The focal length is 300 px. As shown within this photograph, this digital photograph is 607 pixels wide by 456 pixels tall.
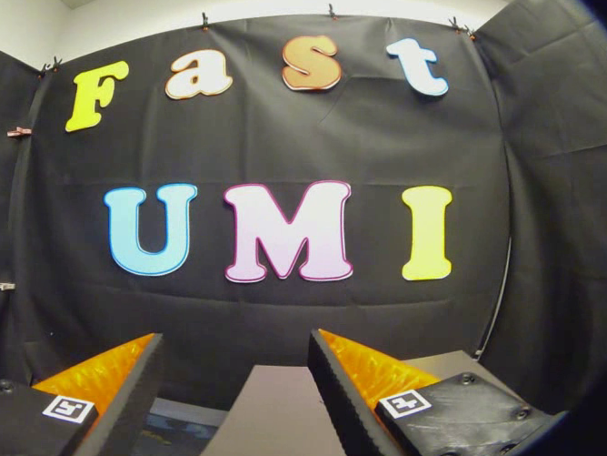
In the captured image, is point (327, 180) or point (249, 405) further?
point (327, 180)

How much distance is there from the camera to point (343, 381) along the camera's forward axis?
9.8 centimetres

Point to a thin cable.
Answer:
[506,268]

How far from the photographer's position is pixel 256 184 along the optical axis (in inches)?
31.86

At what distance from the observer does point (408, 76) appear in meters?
0.84

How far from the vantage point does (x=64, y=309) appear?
763mm

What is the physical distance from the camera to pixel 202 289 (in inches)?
30.85

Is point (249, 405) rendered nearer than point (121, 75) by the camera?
Yes

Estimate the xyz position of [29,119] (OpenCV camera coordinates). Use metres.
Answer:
(-1.162, -0.543, 0.795)

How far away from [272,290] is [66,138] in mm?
981

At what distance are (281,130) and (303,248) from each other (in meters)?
0.39

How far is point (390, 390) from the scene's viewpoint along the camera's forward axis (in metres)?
0.09

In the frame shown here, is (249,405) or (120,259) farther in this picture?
(120,259)

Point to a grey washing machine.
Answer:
[275,440]

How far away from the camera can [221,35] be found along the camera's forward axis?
2.792 feet

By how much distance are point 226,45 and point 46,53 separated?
130.7cm

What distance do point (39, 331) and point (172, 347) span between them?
60.6 centimetres

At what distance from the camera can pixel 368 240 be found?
0.80 m

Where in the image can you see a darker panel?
(166,445)

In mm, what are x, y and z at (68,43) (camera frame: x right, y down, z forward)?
(-1328, -1292, 1014)
